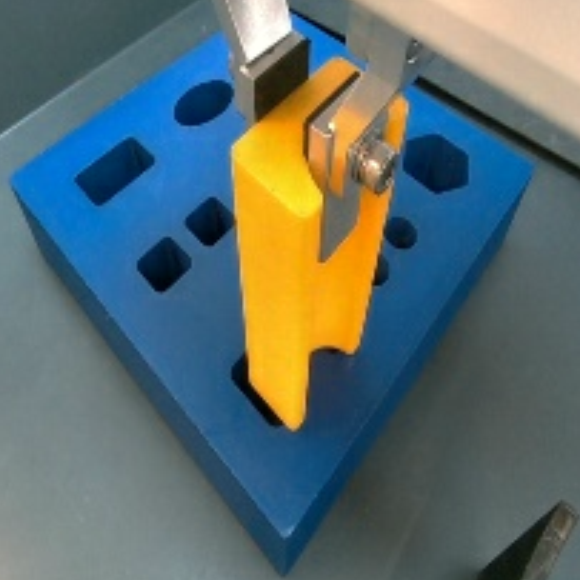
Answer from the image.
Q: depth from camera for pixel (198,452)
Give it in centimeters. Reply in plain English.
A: Pixel (198,452) is at a depth of 21 cm.
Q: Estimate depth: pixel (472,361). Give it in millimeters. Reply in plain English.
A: Pixel (472,361) is at a depth of 270 mm.
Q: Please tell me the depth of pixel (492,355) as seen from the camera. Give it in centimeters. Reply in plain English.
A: The camera sees pixel (492,355) at a depth of 27 cm.
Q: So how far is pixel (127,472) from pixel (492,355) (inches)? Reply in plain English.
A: The estimated distance from pixel (492,355) to pixel (127,472) is 9 in.
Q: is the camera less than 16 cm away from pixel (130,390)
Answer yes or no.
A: no
